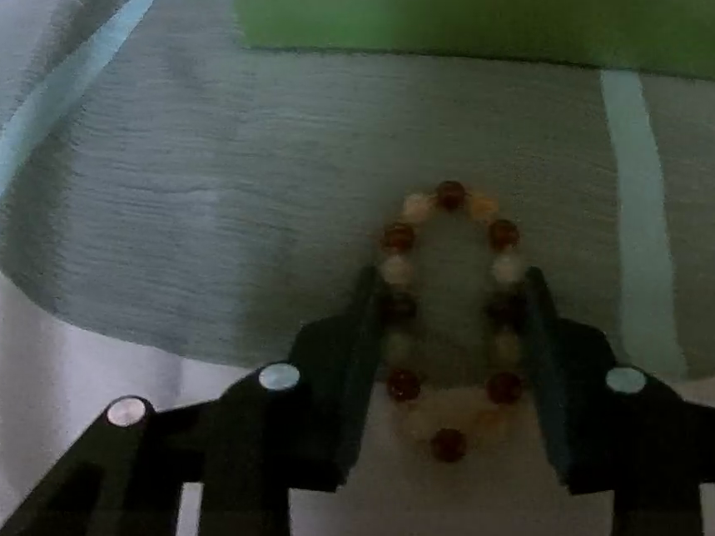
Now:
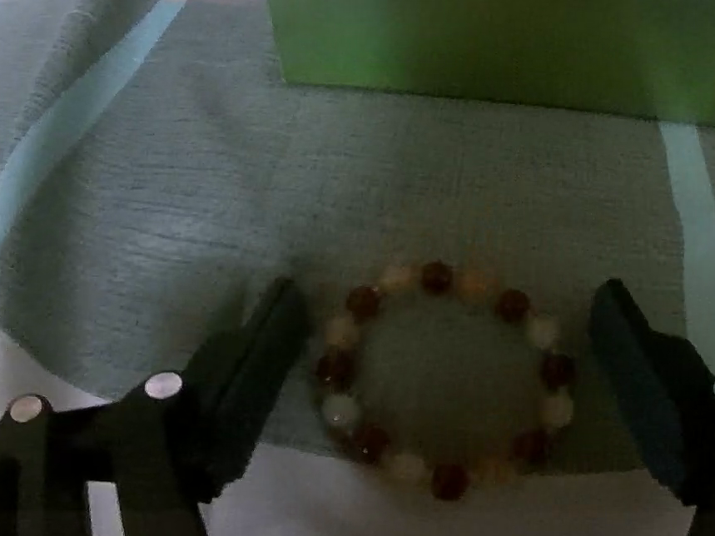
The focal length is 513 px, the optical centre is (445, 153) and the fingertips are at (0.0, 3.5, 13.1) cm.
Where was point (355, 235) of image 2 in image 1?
[308, 180]
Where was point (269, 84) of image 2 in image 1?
[233, 50]
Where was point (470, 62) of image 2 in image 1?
[418, 20]
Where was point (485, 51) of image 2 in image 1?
[427, 8]
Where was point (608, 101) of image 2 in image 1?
[551, 51]
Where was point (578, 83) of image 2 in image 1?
[523, 36]
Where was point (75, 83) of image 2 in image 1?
[64, 60]
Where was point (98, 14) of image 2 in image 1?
[85, 0]
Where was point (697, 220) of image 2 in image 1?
[635, 161]
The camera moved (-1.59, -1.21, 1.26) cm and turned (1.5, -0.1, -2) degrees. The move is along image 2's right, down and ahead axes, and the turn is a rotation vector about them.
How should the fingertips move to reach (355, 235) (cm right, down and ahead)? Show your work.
Same point in image 1: (308, 180)
Lens distortion: small
Without the rotation = (308, 180) rotated by (-1.5, 0.1, 2) degrees = (308, 189)
Disparity in x = 308 - 355 = -47 px
Pixels from centre = 308 - 445 = -137 px
Depth = (focal length · move right - pixels from centre · move ahead) / disparity = (513 · (-1.59) - (-137) · 1.26) / (-47) = (-815.67 - (-172.62)) / (-47) = -643.05 / (-47) = 13.7 cm
Right of the camera = (x - centre x) · depth / focal length = (355 - 445) · 13.7 / 513 = -2.4 cm
Down from the camera = (y - centre y) · depth / focal length = (235 - 153) · 13.7 / 513 = 2.2 cm
Offset = (right, down, depth) - fingertips = (-2.4, 2.2, 13.7) - (0.0, 3.5, 13.1) = (-2.4, -1.3, 0.6) cm
Between the fingers? maybe
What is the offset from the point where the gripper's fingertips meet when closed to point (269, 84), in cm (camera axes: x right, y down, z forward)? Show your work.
Same point in image 1: (233, 50)
Lens distortion: too large to triangulate
Depth by eye ≈ 16.1 cm
Right of the camera ≈ -5.8 cm
Down from the camera ≈ -2.3 cm
Offset = (right, down, depth) - fingertips = (-5.8, -2.3, 16.1) - (0.0, 3.5, 13.1) = (-5.8, -5.8, 3.0) cm
Between the fingers? no
